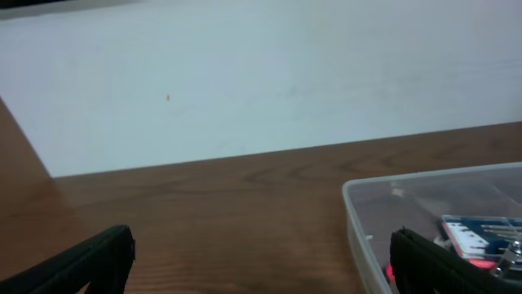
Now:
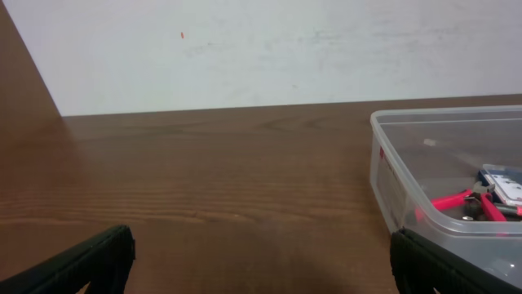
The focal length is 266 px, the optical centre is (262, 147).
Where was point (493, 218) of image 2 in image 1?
hidden
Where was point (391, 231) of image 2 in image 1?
[367, 292]
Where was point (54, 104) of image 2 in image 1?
[44, 166]
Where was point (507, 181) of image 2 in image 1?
[463, 229]
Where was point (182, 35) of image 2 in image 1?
[167, 98]
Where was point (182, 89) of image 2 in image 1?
[170, 144]
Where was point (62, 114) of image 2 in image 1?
[52, 175]
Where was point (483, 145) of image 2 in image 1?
[441, 201]
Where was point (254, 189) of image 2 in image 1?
[246, 253]
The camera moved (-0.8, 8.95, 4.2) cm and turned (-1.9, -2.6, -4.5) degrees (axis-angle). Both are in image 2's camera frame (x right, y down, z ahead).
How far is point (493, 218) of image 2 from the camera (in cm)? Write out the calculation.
Match in image 1: hidden, so can't triangulate
Estimated depth ≈ 25.8 cm
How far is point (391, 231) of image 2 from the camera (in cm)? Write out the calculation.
Match in image 1: (367, 292)
Lens distortion: small
Without the rotation = (367, 292) rotated by (1.9, 2.6, 4.5) degrees = (368, 291)
Shift in y = 291 − 231 = 60 px
Pixels from centre = 291 − 147 = 144 px
Depth = (focal length × move down − pixels from centre × move ahead) / shift = (266 × 8.95 − 144 × 4.2) / 60 = (2380.7 − 604.8) / 60 = 1775.9 / 60 = 29.6 cm
